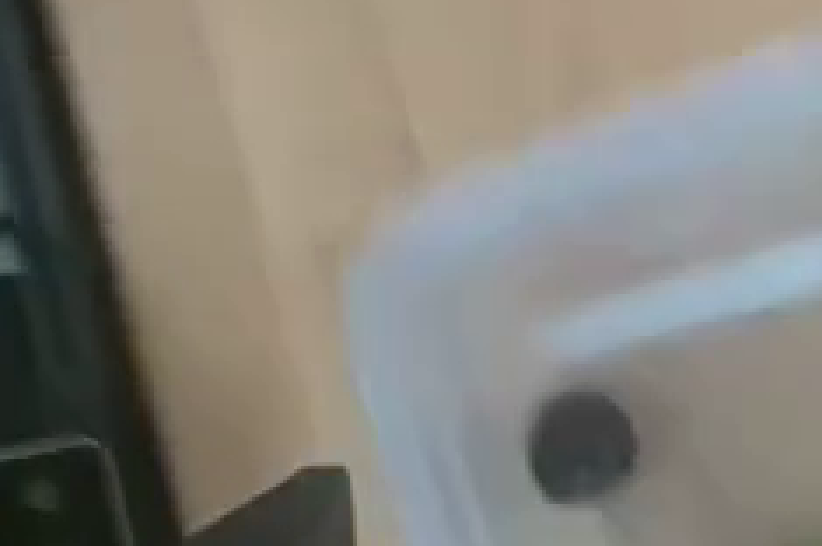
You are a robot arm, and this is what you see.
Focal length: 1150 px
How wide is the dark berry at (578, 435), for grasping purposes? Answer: My estimate is 0.9 inches.
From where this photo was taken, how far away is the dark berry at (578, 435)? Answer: It's 10.0 inches away.
